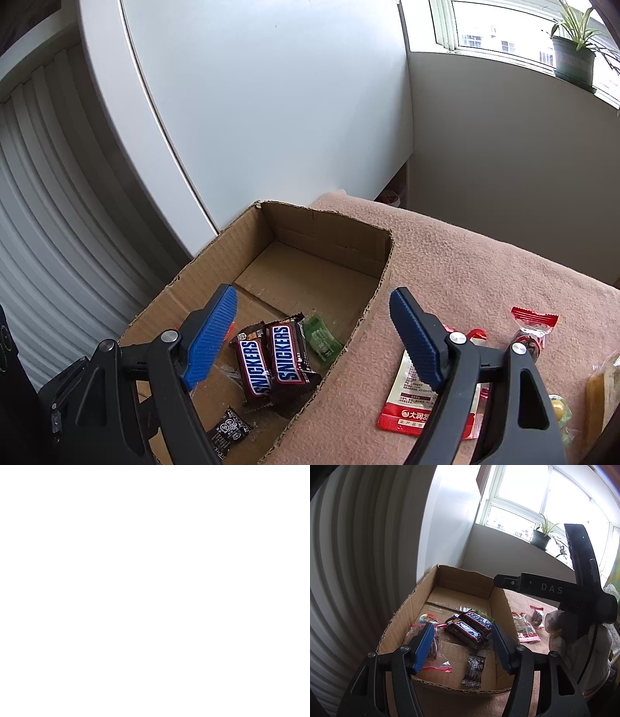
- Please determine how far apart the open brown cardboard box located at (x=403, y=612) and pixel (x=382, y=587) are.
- 145 millimetres
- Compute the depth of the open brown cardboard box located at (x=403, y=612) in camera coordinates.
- 151 millimetres
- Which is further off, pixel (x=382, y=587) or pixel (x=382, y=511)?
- pixel (x=382, y=587)
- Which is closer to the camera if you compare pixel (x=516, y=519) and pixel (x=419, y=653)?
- pixel (x=419, y=653)
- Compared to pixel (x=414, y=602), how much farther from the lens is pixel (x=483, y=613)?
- 83 millimetres
